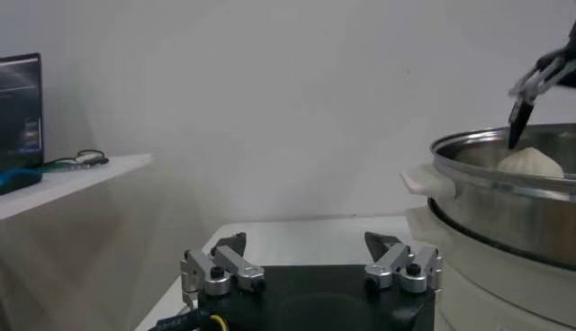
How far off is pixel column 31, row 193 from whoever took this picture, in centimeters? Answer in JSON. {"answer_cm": 40.9}
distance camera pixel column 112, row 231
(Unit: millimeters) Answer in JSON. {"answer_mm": 841}
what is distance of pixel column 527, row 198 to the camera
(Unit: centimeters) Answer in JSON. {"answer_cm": 23.6}
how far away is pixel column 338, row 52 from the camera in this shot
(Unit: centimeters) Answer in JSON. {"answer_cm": 63.8}
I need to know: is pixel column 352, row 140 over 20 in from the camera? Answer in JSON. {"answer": true}
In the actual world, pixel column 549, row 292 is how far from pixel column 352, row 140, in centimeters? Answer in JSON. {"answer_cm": 47.3}
